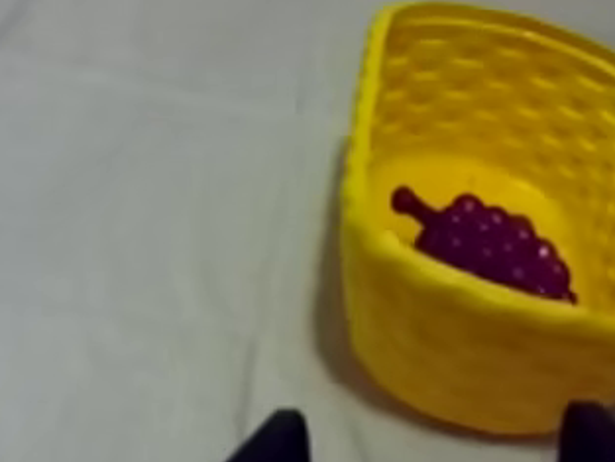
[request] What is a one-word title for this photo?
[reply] Basket
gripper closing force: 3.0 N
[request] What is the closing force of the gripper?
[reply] 3.0 N
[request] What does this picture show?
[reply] A yellow plastic basket holding a purple toy bunch of grapes sits on a pale cloth, with two dark gripper tips at the bottom edge.
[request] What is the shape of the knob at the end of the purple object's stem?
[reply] Round, like a small ball
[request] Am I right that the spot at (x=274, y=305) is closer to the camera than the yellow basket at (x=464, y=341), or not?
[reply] No
